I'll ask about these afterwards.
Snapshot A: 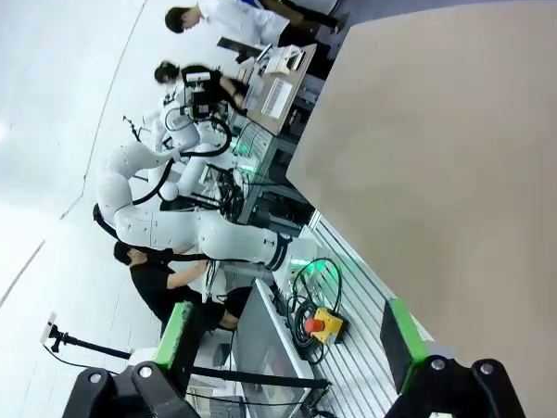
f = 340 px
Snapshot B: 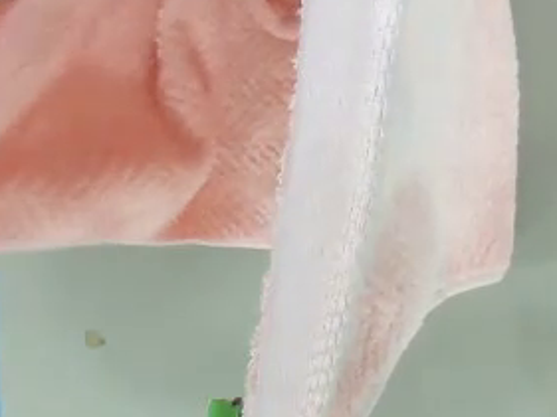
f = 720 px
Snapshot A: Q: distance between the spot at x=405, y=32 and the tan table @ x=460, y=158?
Roughly 0.44 meters.
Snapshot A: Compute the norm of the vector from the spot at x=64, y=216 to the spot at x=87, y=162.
Roughly 0.72 meters.
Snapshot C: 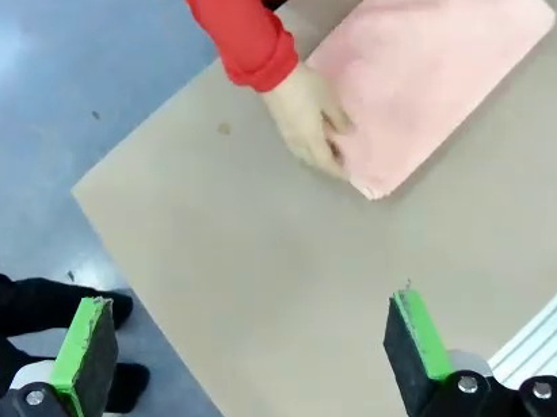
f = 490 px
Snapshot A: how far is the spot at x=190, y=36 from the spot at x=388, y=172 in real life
Roughly 3.52 meters.
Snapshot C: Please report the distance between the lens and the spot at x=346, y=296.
Roughly 0.66 meters.
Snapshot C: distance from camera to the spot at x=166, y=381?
Roughly 1.63 meters.
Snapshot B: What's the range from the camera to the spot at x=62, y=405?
Roughly 0.61 meters.
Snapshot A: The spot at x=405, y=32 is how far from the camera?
Roughly 0.74 meters.
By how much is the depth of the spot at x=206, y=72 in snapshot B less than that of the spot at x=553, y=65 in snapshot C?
0.18 meters.
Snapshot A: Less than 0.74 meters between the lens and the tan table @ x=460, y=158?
Yes.
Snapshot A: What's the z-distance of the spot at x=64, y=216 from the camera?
Roughly 3.52 meters.
